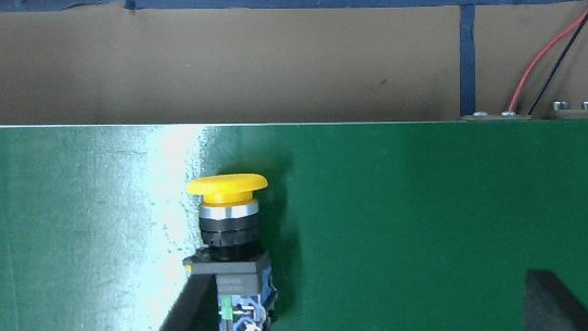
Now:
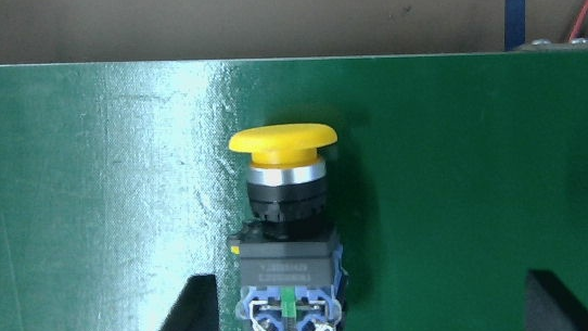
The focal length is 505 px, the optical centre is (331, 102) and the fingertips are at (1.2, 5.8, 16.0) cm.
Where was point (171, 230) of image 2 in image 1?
[143, 256]
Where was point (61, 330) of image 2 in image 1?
out of view
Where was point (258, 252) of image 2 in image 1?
[205, 269]
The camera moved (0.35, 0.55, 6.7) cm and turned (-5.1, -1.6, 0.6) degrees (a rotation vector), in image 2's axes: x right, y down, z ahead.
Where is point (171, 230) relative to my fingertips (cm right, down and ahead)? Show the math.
Match in image 1: (143, 256)
Lens distortion: small
With the camera's turn undone = (143, 256) rotated by (5.1, 1.6, -0.6) degrees = (164, 209)
Shift in y = 209 − 230 = -21 px
Pixels from centre = 209 − 102 = 107 px
Depth = (focal length × move down − pixels from centre × move ahead) / shift = (505 × 0.55 − 107 × 6.7) / (-21) = (277.75 − 716.9) / (-21) = -439.15 / (-21) = 20.9 cm
Right of the camera = (x − centre x) × depth / focal length = (171 − 331) × 20.9 / 505 = -6.6 cm
Down from the camera = (y − centre y) × depth / focal length = (230 − 102) × 20.9 / 505 = 5.3 cm
From the fingertips = (right, down, depth) − fingertips = (-6.6, 5.3, 20.9) − (1.2, 5.8, 16.0) = (-7.8, -0.5, 4.9) cm
Between the fingers? no
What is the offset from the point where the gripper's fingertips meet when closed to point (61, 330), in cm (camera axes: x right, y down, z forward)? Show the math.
Match in image 1: out of view, so can't triangulate
Depth by eye ≈ 21.5 cm
Right of the camera = (x − centre x) × depth / focal length = (61 − 331) × 21.5 / 505 = -11.5 cm
Down from the camera = (y − centre y) × depth / focal length = (330 − 102) × 21.5 / 505 = 9.7 cm
From the fingertips = (right, down, depth) − fingertips = (-11.5, 9.7, 21.5) − (1.2, 5.8, 16.0) = (-12.7, 3.9, 5.5) cm
Between the fingers? no
